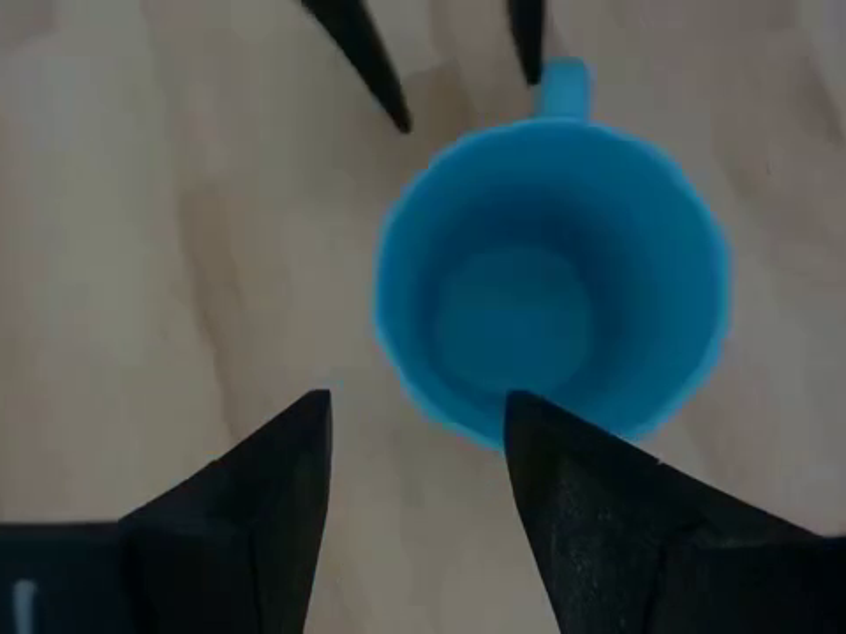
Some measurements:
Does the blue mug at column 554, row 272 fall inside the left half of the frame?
no
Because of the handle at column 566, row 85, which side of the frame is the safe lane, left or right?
left
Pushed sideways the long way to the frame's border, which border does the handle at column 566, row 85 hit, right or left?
left
